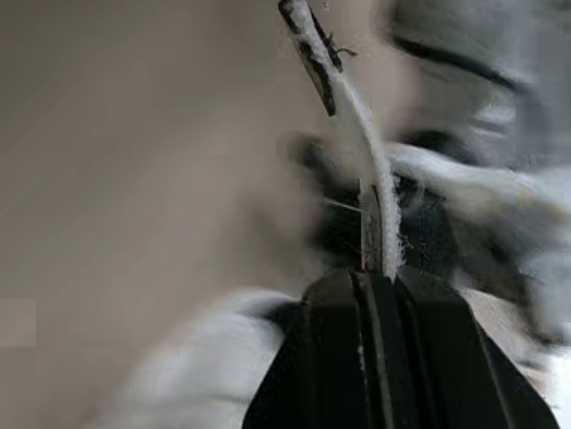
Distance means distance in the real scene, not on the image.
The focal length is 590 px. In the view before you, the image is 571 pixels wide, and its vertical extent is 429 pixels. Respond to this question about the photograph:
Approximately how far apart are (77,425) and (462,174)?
155mm

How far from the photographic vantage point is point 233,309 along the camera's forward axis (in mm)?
232

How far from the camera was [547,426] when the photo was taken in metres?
0.061

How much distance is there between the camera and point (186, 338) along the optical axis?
0.214m

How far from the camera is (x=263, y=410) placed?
64 mm

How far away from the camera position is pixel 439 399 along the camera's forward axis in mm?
60

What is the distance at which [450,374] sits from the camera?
0.063 m

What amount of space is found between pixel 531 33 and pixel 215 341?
0.183 m

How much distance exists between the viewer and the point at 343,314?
0.072 m

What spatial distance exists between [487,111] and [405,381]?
0.651 feet

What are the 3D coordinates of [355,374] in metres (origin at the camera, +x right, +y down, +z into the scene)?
(0.008, 0.018, 0.064)

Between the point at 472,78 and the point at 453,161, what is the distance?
35 millimetres

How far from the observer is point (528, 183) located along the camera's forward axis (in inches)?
8.15

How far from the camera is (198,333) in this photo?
216mm

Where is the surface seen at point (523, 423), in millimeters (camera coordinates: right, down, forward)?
(25, 22, 60)

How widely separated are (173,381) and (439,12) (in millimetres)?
175

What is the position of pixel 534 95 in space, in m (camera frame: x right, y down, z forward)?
(0.107, -0.051, 0.245)
